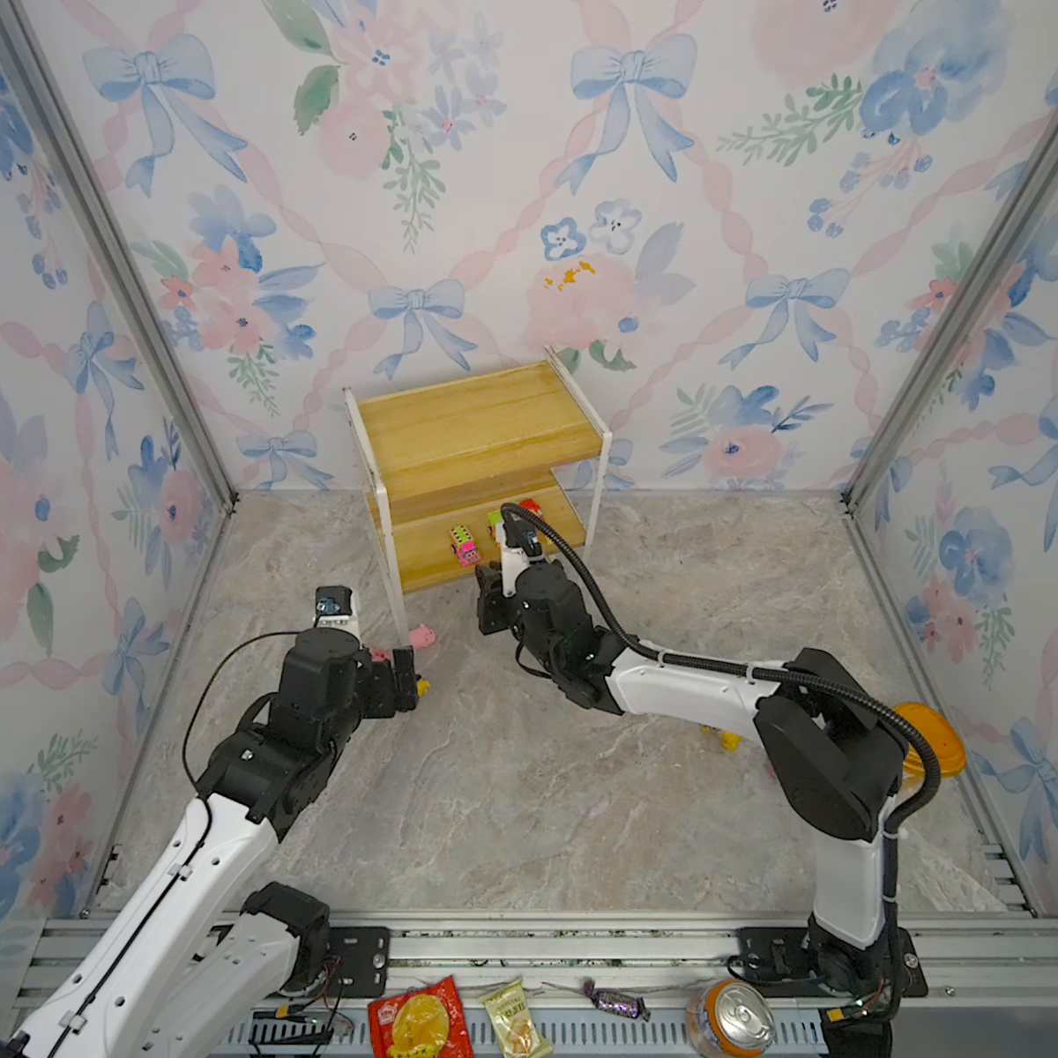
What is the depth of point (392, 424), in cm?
85.7
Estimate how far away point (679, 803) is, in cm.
88.0
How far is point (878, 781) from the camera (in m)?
0.51
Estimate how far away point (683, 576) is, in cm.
112.1
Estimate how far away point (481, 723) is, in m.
0.95
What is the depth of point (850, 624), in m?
1.06
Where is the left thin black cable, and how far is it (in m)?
(209, 813), 0.497 m
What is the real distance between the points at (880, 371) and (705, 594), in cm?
45.6
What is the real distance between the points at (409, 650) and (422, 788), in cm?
27.3
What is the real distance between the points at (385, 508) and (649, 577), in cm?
53.3
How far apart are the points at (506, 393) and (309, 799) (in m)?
0.58
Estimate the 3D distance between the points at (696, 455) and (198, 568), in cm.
93.0
